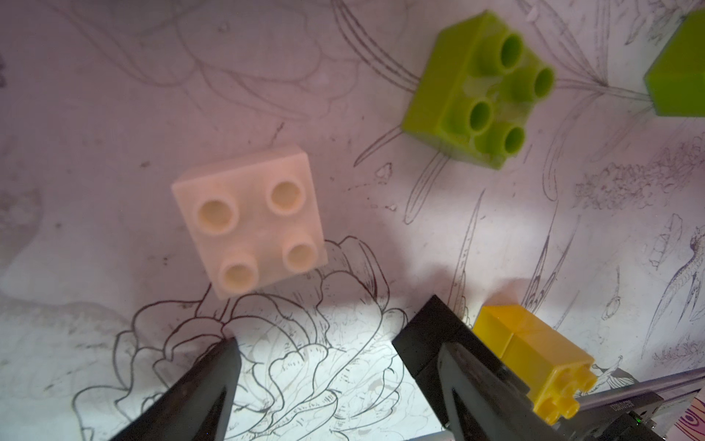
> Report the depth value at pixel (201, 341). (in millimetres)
Approx. 91 mm.
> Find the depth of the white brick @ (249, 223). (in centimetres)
Approx. 6 cm.
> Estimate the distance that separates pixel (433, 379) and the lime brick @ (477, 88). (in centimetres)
Approx. 10 cm.
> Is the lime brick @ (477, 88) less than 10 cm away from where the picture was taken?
Yes.
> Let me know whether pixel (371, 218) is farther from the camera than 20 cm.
No.
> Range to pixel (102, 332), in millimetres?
Approx. 79 mm.
